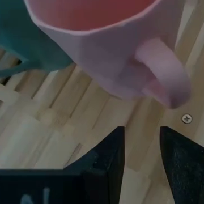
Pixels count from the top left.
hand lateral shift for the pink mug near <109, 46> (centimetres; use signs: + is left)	1.8
